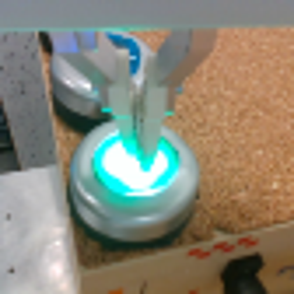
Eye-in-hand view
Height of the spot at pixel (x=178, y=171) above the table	0.04 meters.
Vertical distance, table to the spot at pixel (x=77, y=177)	0.03 meters.
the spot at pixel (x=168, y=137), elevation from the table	0.04 meters.
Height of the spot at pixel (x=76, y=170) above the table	0.03 meters.
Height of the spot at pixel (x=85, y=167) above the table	0.04 meters.
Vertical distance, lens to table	0.19 meters.
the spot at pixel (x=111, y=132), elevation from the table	0.04 meters.
